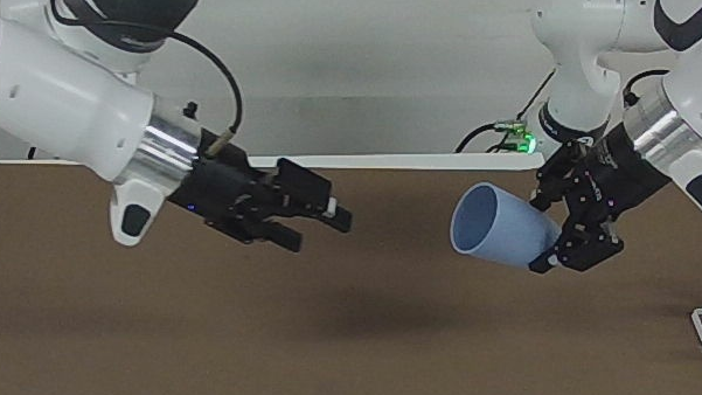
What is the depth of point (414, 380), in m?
1.001
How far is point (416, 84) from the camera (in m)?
1.865
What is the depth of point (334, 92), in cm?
187.9
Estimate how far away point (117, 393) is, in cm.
97.9
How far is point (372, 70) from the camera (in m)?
1.834
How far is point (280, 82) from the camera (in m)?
1.850
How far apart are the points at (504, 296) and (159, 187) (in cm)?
62.2
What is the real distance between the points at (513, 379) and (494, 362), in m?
0.035
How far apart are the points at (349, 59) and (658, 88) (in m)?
1.264
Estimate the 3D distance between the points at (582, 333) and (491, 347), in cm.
13.7
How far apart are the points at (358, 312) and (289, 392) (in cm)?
16.6
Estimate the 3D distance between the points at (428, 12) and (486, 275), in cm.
87.0
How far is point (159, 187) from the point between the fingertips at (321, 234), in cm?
19.0
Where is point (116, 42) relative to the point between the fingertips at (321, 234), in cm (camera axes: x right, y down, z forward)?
-16.8, -14.5, -15.2
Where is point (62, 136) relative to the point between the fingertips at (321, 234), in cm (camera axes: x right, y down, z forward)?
-20.3, -6.0, -17.8
